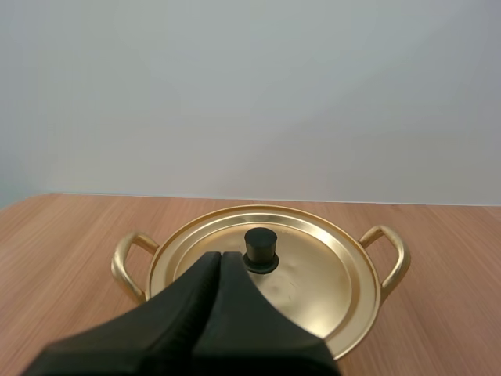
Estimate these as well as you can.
### what move in the camera's directions, left/right, up/down and forward/back, gets the small black knob at pixel (260,258) to where the lid at pixel (322,285) is? Give it in cm. Roughly is fine.
Right by 4 centimeters, then down by 2 centimeters, then back by 0 centimeters

### width of the small black knob more than 0.8 centimeters? Answer yes or no.
Yes

